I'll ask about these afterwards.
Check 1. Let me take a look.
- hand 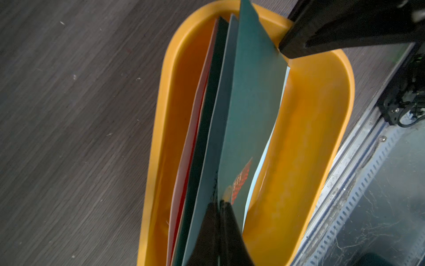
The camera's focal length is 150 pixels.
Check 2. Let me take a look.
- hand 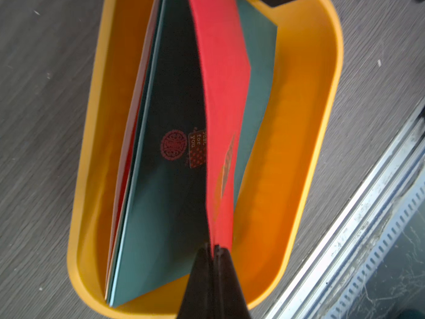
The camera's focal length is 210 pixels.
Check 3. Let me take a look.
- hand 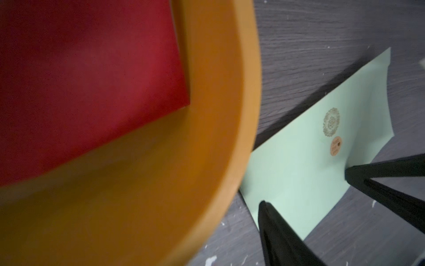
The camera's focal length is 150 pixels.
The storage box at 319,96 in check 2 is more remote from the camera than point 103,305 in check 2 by 2.8 cm.
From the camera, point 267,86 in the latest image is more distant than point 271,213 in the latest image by 3.5 cm.
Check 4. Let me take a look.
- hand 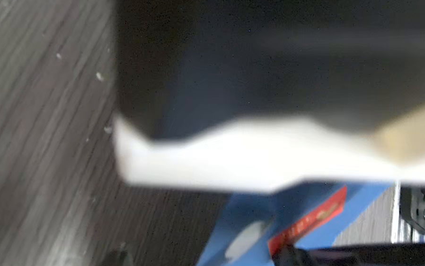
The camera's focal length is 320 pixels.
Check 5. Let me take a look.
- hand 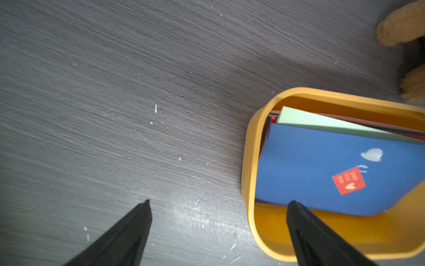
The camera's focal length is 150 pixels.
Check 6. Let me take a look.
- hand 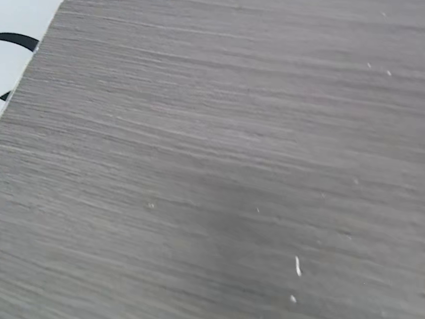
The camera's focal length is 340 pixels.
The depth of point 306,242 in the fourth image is 13.5 cm.
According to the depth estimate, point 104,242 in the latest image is 22.4 cm from the camera.
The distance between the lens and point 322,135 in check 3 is 13.8 cm.
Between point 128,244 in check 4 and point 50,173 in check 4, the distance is 4.4 cm.
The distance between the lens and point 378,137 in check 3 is 17.9 cm.
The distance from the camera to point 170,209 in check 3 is 4.7 cm.
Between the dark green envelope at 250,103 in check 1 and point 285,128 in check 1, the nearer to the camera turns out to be the dark green envelope at 250,103 in check 1.
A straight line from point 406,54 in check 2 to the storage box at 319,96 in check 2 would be 21.7 cm long.
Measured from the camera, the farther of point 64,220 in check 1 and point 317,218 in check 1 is point 317,218 in check 1.
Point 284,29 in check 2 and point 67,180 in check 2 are 21.8 cm apart.
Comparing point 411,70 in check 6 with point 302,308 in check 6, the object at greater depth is point 411,70 in check 6.
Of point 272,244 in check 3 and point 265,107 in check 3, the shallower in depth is point 272,244 in check 3.
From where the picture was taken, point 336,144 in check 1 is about 14.1 cm away.
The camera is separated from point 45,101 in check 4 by 11.5 cm.
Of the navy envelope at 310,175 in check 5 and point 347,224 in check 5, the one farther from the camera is point 347,224 in check 5.
